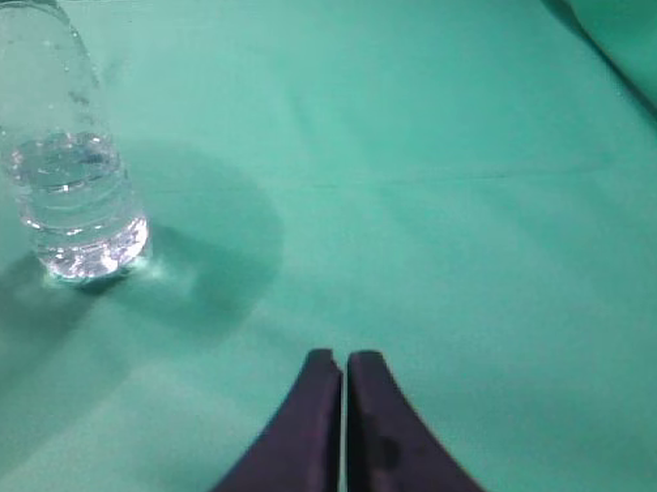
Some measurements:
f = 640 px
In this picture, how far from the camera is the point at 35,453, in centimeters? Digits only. 25.6
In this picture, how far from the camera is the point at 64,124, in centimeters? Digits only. 28.0
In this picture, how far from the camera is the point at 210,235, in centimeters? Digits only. 34.6
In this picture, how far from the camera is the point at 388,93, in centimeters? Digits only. 44.6
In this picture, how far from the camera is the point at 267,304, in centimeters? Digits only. 30.3
